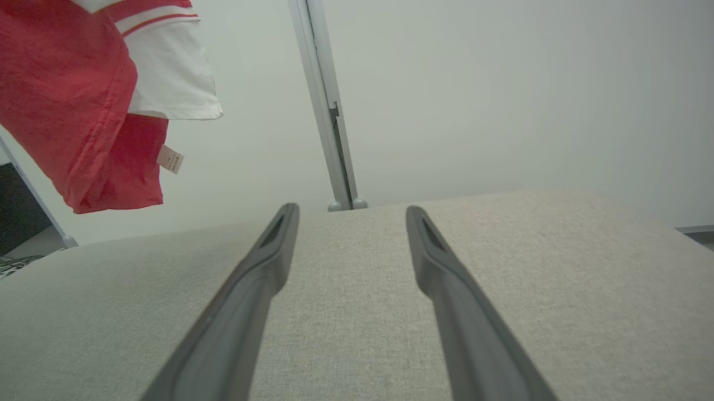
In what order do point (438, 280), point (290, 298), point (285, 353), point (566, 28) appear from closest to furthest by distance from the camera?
point (438, 280)
point (285, 353)
point (290, 298)
point (566, 28)

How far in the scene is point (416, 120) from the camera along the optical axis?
62.2 cm

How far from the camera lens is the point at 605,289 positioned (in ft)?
0.731

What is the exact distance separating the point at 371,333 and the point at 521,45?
0.613m

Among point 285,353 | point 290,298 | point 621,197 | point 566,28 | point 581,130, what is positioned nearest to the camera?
point 285,353

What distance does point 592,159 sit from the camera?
621mm

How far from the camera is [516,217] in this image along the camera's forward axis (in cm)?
33.9

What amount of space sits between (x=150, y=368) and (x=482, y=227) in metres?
0.363

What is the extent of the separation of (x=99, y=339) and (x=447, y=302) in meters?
0.361

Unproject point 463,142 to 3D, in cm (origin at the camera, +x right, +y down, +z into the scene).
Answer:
(25.2, -12.9, 63.5)

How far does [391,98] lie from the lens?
606mm

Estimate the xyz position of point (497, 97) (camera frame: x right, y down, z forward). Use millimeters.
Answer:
(306, -218, 584)

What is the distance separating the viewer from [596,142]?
1.979ft

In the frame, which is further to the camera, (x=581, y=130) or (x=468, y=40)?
(x=581, y=130)

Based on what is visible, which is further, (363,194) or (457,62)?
(363,194)

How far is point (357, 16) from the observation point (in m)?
0.543

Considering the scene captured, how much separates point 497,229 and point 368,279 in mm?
168

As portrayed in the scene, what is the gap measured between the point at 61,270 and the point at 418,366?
0.574 m

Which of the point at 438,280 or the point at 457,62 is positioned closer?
the point at 438,280

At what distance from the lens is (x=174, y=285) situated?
0.323m

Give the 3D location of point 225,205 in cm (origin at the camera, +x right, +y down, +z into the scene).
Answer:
(-37.1, 2.1, 77.1)

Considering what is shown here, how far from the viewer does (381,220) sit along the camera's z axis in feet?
1.288

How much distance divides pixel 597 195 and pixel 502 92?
31.3 centimetres
